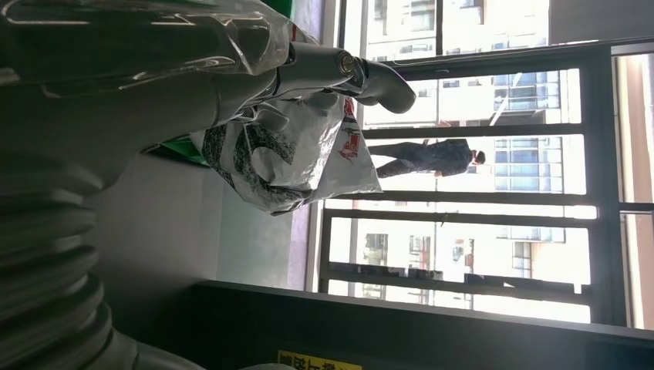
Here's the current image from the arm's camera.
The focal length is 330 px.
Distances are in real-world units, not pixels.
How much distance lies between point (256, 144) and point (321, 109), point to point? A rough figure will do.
5 centimetres
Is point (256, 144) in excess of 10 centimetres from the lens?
yep
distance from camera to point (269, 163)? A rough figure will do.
22 centimetres
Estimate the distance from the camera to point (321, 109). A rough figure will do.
21 centimetres
